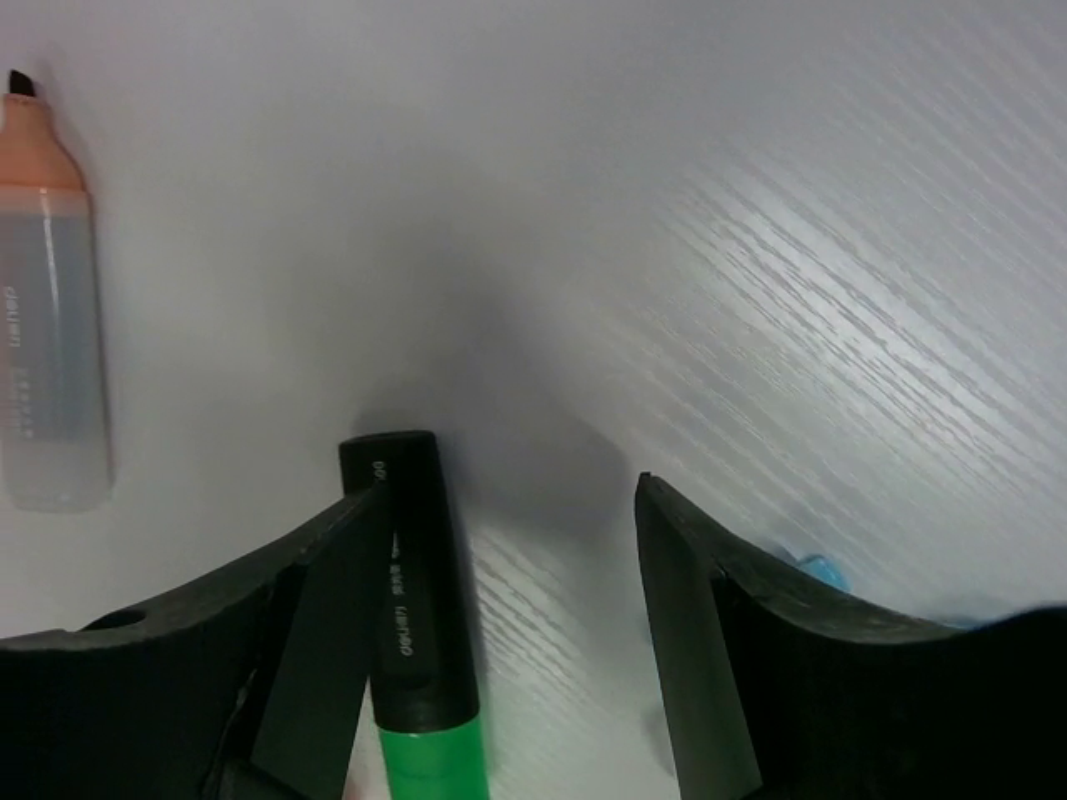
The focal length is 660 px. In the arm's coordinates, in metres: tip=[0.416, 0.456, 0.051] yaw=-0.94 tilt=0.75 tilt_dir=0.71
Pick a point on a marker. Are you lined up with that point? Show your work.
Marker: at (409, 640)
Going straight down, the gripper lands at: (519, 477)
Offset right in the picture ≈ -0.026 m
Offset up in the picture ≈ -0.037 m
Picture right, in the arm's axes = (cos(yaw), sin(yaw)) = (cos(-0.94), sin(-0.94)) = (0.590, -0.808)
Picture up, in the arm's axes = (-sin(yaw), cos(yaw)) = (0.808, 0.590)
Move = offset right × picture right + offset up × picture up = -0.026 × (0.590, -0.808) + (-0.037) × (0.808, 0.590) = (-0.045, -0.001) m
Target = tip + move = (0.416, 0.456) + (-0.045, -0.001) = (0.371, 0.455) m
Length of the move = √((-0.045)² + (-0.001)²) = 0.045 m
Lined up (within 0.02 m)? 0.045 ≥ 0.02, so no
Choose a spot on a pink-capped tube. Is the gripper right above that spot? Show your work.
Pink-capped tube: at (49, 334)
Going straight down, the gripper lands at: (519, 477)
Offset right in the picture ≈ -0.115 m
Offset up in the picture ≈ 0.037 m
Picture right, in the arm's axes = (cos(yaw), sin(yaw)) = (cos(-0.94), sin(-0.94)) = (0.590, -0.808)
Picture up, in the arm's axes = (-sin(yaw), cos(yaw)) = (0.808, 0.590)
Move = offset right × picture right + offset up × picture up = -0.115 × (0.590, -0.808) + 0.037 × (0.808, 0.590) = (-0.038, 0.115) m
Target = tip + move = (0.416, 0.456) + (-0.038, 0.115) = (0.378, 0.571) m
Length of the move = √((-0.038)² + 0.115²) = 0.121 m
Lined up (within 0.02 m)? 0.121 ≥ 0.02, so no
